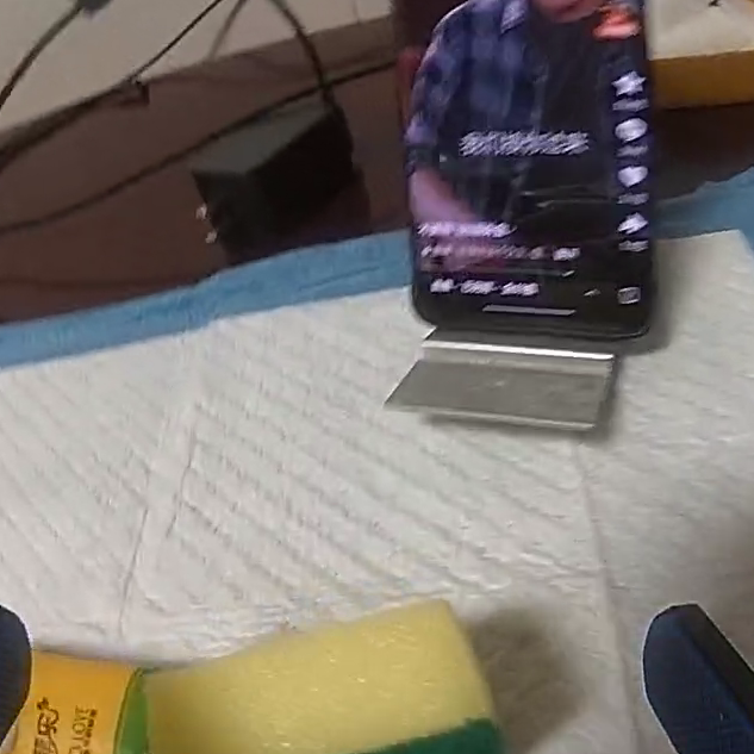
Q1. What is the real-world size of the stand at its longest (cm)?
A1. 5.6

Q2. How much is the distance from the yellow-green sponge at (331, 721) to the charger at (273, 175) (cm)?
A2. 23.5

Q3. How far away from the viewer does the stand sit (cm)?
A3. 19.6

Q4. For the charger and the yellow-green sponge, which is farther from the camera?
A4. charger

